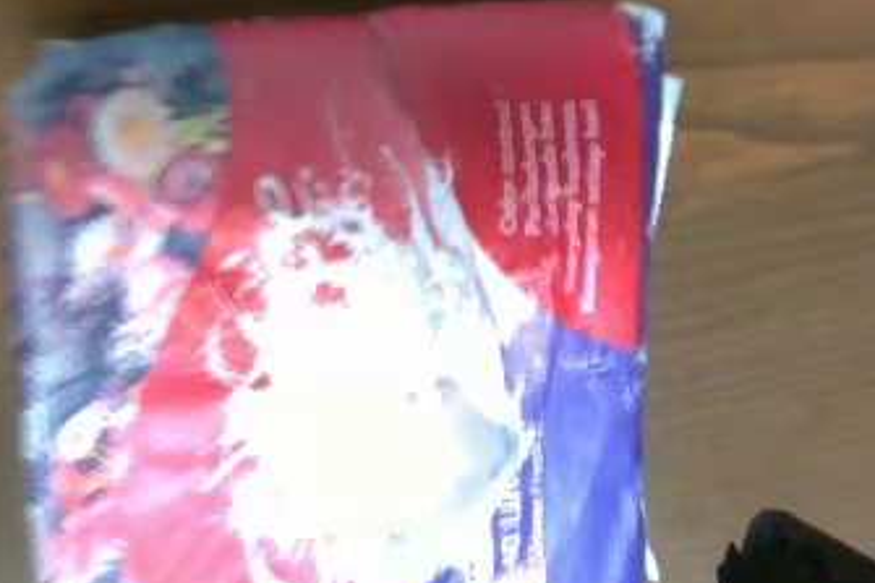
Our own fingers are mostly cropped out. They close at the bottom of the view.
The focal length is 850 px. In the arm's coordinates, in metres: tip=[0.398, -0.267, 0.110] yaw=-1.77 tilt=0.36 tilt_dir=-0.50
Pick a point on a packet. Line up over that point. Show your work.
Packet: at (335, 205)
Going straight down, the gripper lands at: (284, 425)
Error right in the picture ~ 0.008 m
Error up in the picture ~ 0.037 m
Picture right, in the arm's axes = (cos(yaw), sin(yaw)) = (cos(-1.77), sin(-1.77)) = (-0.198, -0.980)
Picture up, in the arm's axes = (-sin(yaw), cos(yaw)) = (0.980, -0.198)
Move = error right * picture right + error up * picture up = 0.008 * (-0.198, -0.980) + 0.037 * (0.980, -0.198) = (0.035, -0.015) m
New position = tip + move = (0.398, -0.267) + (0.035, -0.015) = (0.433, -0.282) m
Length of the move = sqrt(0.035**2 + (-0.015)**2) = 0.038 m
Lined up already (within 0.02 m)? 0.038 >= 0.02, so no
